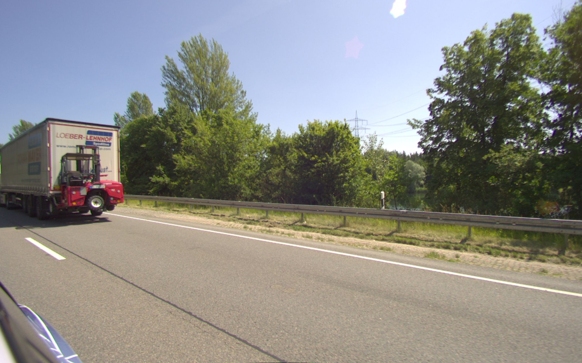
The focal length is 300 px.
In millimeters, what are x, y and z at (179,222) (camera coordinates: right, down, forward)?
(-4377, 1671, 12387)

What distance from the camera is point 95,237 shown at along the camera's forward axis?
1125cm

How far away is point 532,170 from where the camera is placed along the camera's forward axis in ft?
34.7

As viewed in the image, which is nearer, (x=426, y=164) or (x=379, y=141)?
(x=379, y=141)

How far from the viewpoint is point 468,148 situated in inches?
539

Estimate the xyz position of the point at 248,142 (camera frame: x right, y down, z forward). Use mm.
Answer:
(-2711, -2584, 21283)

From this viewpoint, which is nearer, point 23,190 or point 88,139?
point 88,139

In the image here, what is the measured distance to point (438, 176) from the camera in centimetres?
1530

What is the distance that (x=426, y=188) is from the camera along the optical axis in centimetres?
1560

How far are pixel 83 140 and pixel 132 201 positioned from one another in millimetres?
2766

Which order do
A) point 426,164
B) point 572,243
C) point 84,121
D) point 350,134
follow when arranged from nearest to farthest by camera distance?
1. point 572,243
2. point 84,121
3. point 426,164
4. point 350,134

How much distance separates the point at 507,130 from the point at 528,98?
226 centimetres

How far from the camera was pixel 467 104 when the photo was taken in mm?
14195

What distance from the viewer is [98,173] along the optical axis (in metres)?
11.3

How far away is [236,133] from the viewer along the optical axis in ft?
71.4

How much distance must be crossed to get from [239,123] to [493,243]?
17200mm

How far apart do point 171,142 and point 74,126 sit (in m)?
20.6

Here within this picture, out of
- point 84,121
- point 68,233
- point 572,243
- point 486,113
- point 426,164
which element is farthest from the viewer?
point 426,164

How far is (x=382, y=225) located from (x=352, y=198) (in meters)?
4.00

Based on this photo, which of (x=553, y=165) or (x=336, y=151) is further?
(x=336, y=151)

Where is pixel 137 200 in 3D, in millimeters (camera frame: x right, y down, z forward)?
(-5544, 733, 11220)

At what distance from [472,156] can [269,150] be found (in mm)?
12635

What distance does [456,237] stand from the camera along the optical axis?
853cm
